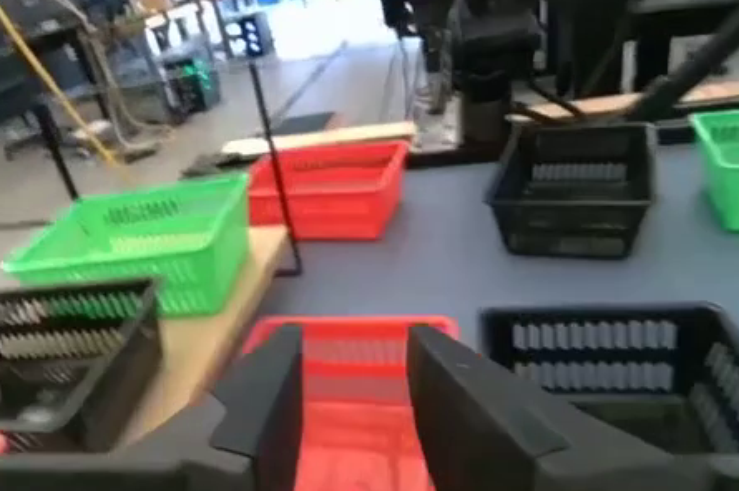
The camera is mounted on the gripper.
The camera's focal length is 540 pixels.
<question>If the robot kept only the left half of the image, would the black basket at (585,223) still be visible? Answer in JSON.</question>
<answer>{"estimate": "no"}</answer>
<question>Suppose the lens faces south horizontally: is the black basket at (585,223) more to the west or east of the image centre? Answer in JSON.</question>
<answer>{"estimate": "west"}</answer>
